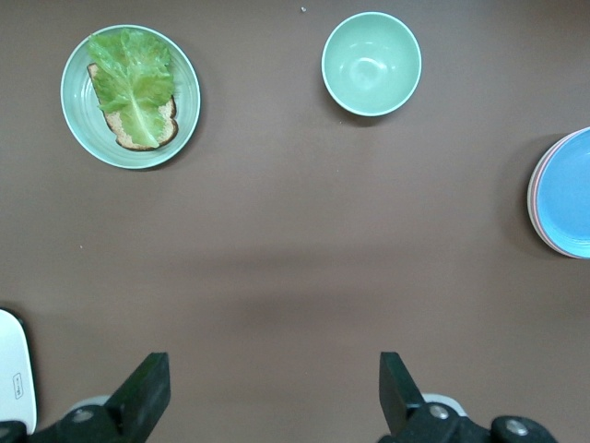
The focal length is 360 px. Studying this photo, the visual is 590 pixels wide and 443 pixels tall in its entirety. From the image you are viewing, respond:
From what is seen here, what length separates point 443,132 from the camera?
1.770 ft

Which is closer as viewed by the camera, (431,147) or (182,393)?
(431,147)

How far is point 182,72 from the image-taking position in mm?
516

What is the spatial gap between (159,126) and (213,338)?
33.6 cm

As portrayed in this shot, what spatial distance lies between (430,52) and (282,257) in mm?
380

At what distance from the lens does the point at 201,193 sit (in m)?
0.549

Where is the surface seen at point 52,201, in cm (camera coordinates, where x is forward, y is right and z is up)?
(55.0, -38.2, 3.7)

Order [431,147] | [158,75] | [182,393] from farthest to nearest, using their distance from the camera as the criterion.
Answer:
[182,393], [431,147], [158,75]

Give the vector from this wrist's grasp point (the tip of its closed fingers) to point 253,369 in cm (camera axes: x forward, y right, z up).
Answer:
(41.9, -6.3, -17.3)

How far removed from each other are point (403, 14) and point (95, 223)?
563 millimetres

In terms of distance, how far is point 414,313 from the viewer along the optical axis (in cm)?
57.3

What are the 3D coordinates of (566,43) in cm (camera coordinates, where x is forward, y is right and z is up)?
(52.5, 39.7, 26.8)

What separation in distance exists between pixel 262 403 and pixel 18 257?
455 mm

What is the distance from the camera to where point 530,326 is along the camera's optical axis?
577mm

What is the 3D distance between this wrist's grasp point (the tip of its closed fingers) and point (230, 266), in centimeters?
40.9

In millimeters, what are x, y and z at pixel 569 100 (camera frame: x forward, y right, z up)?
(535, 410, 189)

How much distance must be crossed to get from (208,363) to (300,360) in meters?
0.151

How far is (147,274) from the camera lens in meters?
0.564

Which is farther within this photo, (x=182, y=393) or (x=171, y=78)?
(x=182, y=393)

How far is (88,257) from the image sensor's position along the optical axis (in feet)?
1.838

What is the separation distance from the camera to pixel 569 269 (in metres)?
0.566

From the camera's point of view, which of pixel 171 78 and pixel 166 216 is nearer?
pixel 171 78

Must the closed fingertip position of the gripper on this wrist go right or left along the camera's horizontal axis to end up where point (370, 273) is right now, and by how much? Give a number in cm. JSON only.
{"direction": "right", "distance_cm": 12.4}

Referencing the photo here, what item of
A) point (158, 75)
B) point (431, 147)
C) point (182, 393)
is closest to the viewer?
point (158, 75)

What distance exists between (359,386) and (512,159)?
433mm

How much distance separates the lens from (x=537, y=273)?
1.859 feet

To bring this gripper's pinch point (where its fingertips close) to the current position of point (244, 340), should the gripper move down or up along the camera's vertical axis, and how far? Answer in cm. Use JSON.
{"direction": "down", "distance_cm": 12.3}
